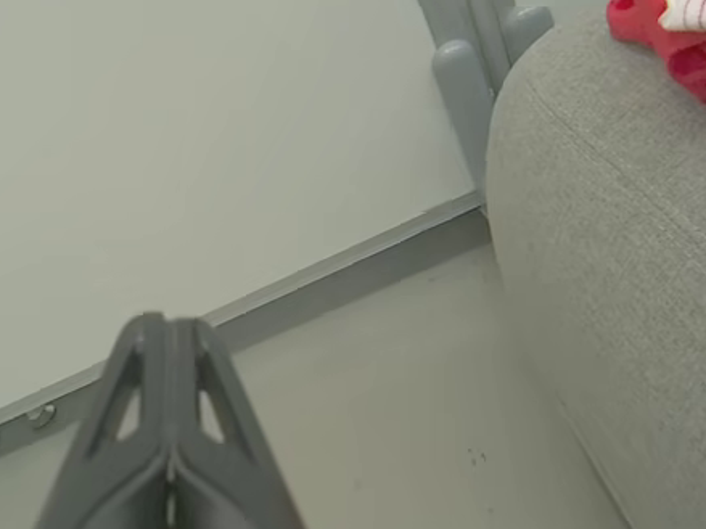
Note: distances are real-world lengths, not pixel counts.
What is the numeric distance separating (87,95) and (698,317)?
52.4 cm

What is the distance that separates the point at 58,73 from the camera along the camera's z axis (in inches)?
25.56

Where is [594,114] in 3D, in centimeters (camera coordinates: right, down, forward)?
(10.6, -6.7, 39.5)

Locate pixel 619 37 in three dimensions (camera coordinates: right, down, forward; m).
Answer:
(0.121, -0.106, 0.410)

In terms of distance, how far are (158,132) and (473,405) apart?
1.184ft

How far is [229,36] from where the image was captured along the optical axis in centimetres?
67.4

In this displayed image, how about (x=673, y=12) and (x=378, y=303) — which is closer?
(x=673, y=12)

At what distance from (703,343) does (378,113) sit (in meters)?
0.481

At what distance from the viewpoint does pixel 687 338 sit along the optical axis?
0.311 m

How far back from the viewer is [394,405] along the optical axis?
0.732 meters

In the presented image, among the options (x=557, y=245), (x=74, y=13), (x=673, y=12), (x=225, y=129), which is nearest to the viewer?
(x=673, y=12)

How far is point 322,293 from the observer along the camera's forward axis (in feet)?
2.820

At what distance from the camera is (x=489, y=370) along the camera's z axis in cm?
72.8

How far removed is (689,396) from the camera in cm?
31.1

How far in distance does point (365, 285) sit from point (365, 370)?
0.372ft

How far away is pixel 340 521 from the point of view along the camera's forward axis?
0.657m

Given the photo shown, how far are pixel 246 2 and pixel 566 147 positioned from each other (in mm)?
360

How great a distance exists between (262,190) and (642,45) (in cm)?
41.7

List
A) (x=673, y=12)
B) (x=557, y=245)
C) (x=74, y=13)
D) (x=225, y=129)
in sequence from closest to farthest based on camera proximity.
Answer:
(x=673, y=12)
(x=557, y=245)
(x=74, y=13)
(x=225, y=129)

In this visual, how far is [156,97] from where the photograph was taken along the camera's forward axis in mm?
683

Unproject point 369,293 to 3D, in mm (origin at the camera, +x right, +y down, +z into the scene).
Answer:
(16, 31, 855)

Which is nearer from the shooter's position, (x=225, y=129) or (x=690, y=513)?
(x=690, y=513)

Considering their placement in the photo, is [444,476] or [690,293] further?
[444,476]
